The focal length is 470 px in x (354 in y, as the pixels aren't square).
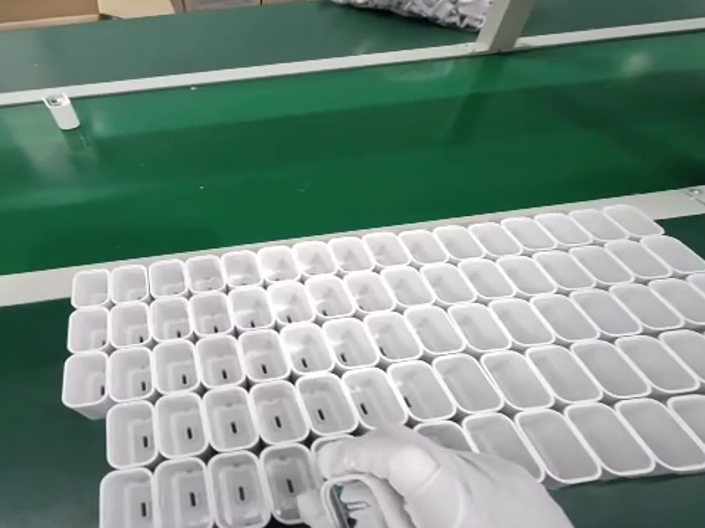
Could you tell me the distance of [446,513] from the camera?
18.4 centimetres

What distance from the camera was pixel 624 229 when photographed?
41.9 cm

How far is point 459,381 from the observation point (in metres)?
0.347

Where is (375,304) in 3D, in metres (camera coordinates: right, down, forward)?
(0.014, 0.039, 0.381)

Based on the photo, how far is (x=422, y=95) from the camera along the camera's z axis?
0.656m

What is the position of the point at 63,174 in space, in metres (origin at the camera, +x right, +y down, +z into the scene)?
(-0.329, -0.135, 0.469)

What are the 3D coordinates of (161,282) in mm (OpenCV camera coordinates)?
(-155, 21, 362)

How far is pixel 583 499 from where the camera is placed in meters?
0.318

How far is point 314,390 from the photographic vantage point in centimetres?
32.8

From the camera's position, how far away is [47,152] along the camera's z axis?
50.0 centimetres

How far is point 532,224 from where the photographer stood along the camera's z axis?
0.414m

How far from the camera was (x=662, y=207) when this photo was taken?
512mm
